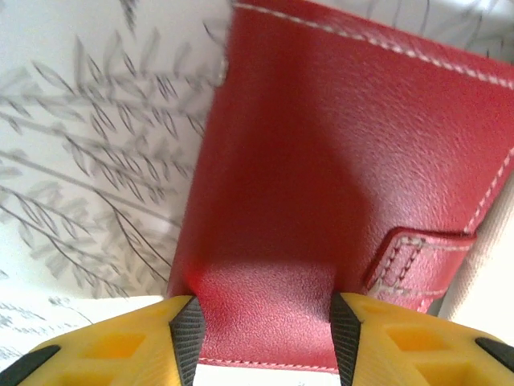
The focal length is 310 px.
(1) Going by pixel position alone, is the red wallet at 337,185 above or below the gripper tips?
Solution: above
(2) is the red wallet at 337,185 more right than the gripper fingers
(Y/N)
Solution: Y
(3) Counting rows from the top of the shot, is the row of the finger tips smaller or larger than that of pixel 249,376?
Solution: smaller
